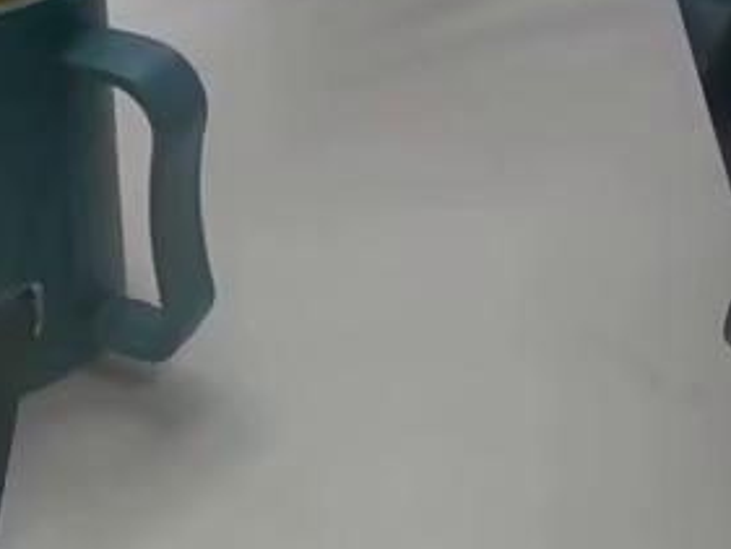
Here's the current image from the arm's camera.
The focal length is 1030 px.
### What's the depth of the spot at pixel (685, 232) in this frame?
12.3 in

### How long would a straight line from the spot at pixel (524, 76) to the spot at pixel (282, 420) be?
8.3 in

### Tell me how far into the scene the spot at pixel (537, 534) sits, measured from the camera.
8.4 in

